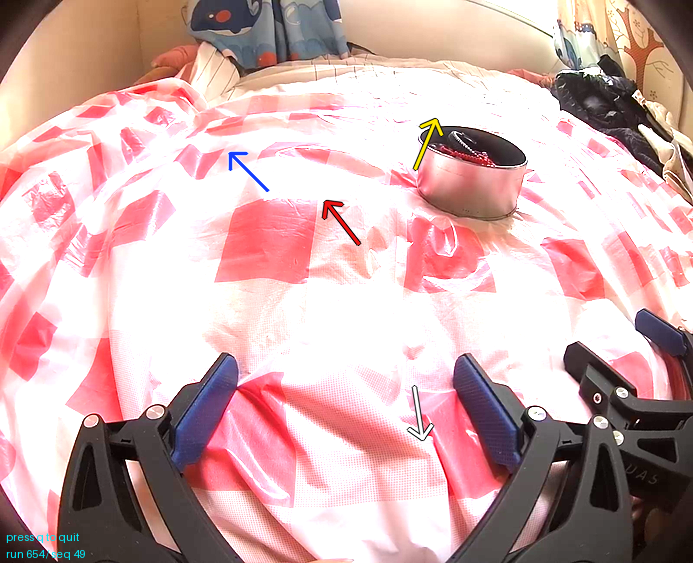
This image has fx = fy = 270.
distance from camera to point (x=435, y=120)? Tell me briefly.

I'd estimate 12.5 in.

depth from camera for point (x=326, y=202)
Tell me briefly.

About 6.2 in from the camera.

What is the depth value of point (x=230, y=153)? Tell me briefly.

Somewhere near 8.6 in.

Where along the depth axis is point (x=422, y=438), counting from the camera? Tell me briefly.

Roughly 3.1 in from the viewpoint.

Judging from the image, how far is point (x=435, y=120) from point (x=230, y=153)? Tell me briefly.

roughly 11.1 in

